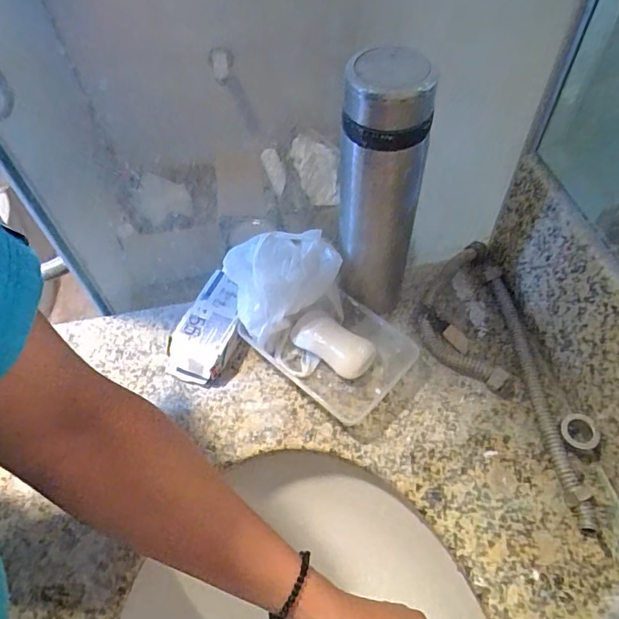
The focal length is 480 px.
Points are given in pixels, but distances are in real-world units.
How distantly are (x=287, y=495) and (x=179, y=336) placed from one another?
0.687 ft

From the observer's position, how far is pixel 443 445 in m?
0.472

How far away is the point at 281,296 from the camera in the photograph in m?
0.491

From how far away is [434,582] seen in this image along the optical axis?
19.04 inches

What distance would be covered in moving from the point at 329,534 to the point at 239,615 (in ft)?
0.382

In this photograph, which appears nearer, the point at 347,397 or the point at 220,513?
the point at 220,513

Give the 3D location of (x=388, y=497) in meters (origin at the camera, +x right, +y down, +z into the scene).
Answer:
(0.082, 0.195, 0.502)

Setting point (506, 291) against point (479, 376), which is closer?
point (479, 376)

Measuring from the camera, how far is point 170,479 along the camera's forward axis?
14.26 inches

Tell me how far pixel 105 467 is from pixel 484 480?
12.99 inches

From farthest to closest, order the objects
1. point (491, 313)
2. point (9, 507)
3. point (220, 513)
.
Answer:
point (491, 313)
point (9, 507)
point (220, 513)

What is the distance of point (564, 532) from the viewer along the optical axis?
0.421 m

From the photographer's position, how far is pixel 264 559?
366 mm

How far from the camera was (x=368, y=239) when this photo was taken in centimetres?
45.8

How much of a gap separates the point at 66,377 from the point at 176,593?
277 millimetres

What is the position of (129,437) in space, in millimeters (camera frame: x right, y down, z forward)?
(-132, 94, 358)

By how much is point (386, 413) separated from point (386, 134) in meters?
0.276

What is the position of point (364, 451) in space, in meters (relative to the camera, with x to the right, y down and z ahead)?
(0.054, 0.139, 0.472)

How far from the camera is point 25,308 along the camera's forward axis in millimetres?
281

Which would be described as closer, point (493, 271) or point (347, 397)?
point (347, 397)

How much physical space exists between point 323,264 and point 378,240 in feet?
0.219

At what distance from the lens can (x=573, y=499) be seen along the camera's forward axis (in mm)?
421

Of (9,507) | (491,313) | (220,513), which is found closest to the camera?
(220,513)
